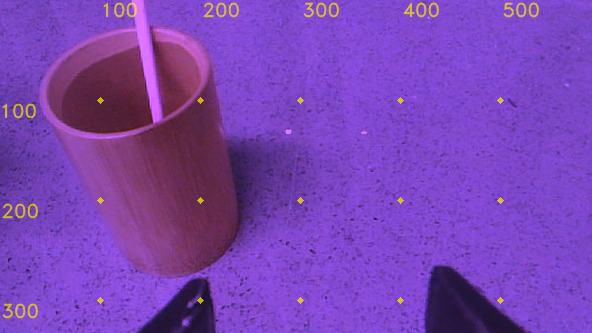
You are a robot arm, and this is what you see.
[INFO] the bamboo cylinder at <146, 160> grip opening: 76 millimeters
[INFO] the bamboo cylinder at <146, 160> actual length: 144 millimeters
